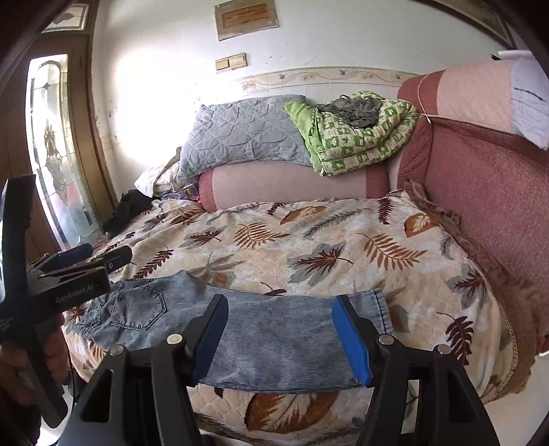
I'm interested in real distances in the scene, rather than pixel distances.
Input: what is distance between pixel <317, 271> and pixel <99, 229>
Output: ~144.0 centimeters.
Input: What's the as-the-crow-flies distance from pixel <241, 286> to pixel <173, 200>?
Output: ~66.4 centimeters.
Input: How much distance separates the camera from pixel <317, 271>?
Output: ~43.8 centimeters.
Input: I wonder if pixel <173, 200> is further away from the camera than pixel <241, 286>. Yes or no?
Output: Yes.
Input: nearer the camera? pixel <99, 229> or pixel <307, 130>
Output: Pixel <307, 130>.
